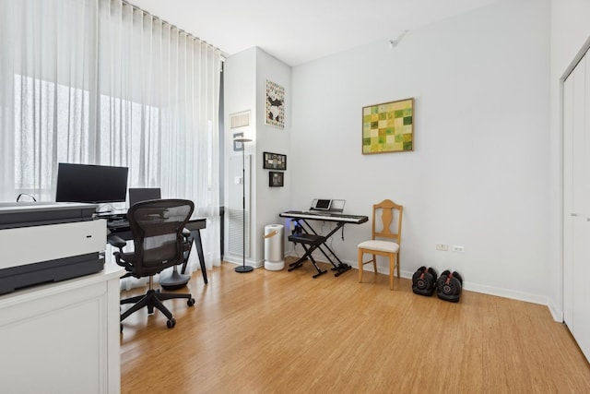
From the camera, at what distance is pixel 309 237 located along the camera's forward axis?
150 inches

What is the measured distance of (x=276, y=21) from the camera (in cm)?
338

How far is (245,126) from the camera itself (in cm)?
409

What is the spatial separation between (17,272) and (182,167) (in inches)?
108

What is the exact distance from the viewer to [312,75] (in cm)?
443

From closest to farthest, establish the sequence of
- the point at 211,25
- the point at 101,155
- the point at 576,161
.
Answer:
the point at 576,161
the point at 101,155
the point at 211,25

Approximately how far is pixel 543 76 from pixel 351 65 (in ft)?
7.32

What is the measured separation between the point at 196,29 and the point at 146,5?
0.61 meters

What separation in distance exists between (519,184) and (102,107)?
4.51 meters

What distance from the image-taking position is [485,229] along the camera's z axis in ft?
10.1

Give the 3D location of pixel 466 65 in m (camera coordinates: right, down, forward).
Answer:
(2.00, -1.54, 3.16)

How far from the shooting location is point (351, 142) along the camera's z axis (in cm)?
404

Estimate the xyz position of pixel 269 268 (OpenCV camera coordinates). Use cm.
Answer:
(-37, 103, 394)

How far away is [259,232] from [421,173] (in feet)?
7.84

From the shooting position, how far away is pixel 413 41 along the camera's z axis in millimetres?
3506

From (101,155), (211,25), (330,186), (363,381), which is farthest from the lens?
(330,186)

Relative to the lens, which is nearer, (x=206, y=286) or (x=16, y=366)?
(x=16, y=366)

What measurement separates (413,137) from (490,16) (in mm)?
1481

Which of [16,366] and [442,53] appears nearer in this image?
[16,366]

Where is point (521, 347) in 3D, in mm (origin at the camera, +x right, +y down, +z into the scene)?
(1711, 1136, 2045)

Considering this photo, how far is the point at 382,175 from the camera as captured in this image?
12.4ft

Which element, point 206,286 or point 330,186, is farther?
point 330,186

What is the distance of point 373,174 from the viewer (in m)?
3.84
